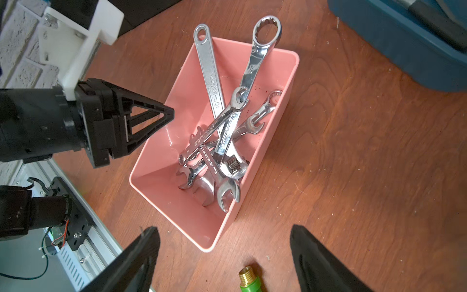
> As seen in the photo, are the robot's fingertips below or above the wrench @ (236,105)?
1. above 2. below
2
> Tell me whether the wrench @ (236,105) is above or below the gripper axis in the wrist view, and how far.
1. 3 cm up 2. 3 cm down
1
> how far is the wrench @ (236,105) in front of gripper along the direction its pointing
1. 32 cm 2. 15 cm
2
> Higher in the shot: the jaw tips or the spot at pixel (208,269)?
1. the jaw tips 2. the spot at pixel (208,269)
1
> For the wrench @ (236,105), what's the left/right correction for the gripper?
1 cm to the right.
